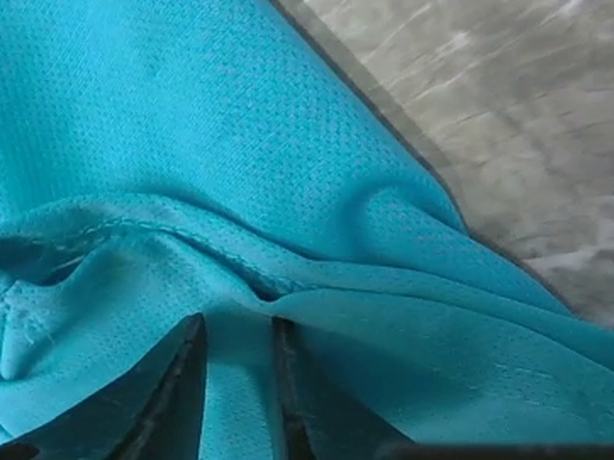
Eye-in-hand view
1. Report the depth value at the point at (397, 165). No need to be exact. Answer in a sentence.
Along the camera's viewing axis, the point at (397, 165) is 120 millimetres out.
2. Find the distance between the point at (256, 36) and the camera. No need to be exact. Answer in a sentence.
The distance from the camera to the point at (256, 36) is 117 millimetres.
3. Depth reading at the point at (243, 347)? No need to be exact. Answer in a sentence.
The estimated depth of the point at (243, 347) from the camera is 142 millimetres.
4. Tell me the distance between the point at (117, 338) and the point at (160, 111). No need to be exact. Answer in a sentence.
The estimated distance from the point at (160, 111) to the point at (117, 338) is 53 millimetres.
